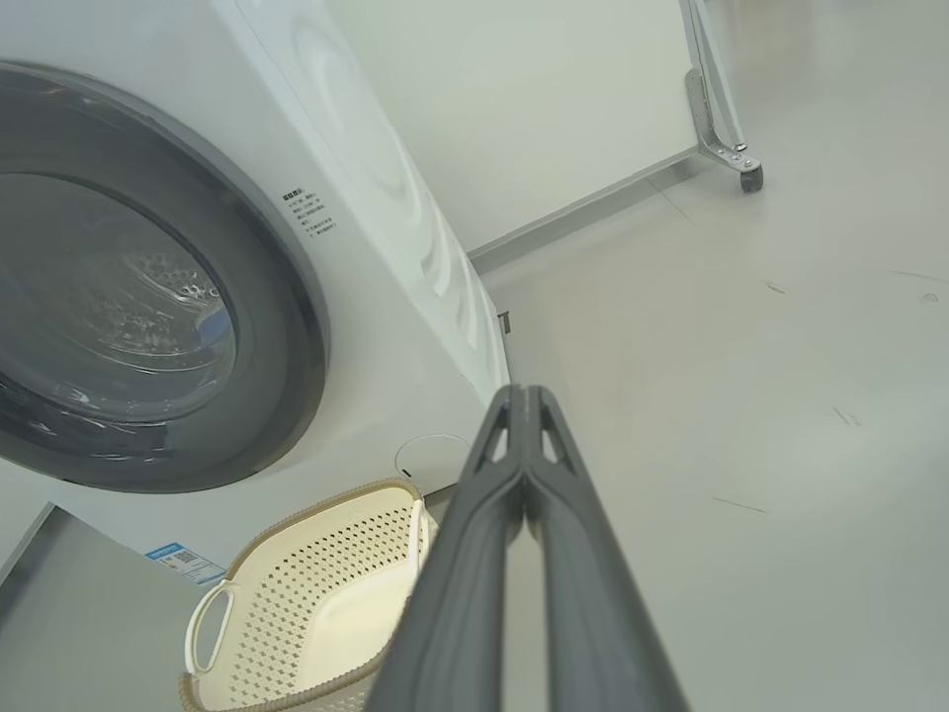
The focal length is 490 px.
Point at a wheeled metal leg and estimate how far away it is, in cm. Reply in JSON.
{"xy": [715, 149], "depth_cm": 106.2}
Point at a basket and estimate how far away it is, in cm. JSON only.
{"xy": [319, 579], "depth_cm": 67.4}
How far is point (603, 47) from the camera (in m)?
0.93
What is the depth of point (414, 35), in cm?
88.2
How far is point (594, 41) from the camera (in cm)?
92.3
